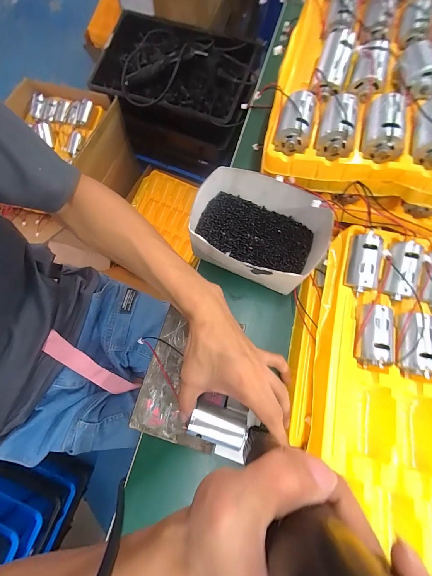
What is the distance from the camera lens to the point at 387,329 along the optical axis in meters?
0.262

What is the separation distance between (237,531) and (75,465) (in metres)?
1.103

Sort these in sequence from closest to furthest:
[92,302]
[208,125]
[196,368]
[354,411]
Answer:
[196,368] → [354,411] → [92,302] → [208,125]

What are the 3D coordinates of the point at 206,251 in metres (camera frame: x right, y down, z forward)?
(-0.012, -0.043, 0.300)

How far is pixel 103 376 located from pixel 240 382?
0.836 feet

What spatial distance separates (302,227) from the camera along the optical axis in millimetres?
341

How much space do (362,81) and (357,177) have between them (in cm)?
9.9

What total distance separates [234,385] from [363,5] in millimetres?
470

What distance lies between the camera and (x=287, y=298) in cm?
33.9

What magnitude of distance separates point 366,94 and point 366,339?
25.5 centimetres

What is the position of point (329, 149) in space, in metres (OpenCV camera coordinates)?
(0.112, -0.138, 0.255)

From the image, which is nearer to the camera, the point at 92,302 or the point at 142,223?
the point at 142,223

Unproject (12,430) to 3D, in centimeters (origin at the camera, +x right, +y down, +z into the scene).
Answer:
(-28.4, 19.8, 35.4)

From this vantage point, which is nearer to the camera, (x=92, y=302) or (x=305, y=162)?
(x=305, y=162)

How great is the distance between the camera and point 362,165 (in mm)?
250

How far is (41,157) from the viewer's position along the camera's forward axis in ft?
0.772

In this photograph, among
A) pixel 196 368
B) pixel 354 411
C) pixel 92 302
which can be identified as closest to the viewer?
pixel 196 368

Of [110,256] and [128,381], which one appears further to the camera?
[128,381]

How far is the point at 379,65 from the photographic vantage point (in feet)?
0.869

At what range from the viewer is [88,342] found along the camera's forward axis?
1.315 ft

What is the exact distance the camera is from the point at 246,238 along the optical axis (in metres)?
0.348

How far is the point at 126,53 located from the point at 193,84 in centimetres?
21.3

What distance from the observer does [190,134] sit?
717 mm
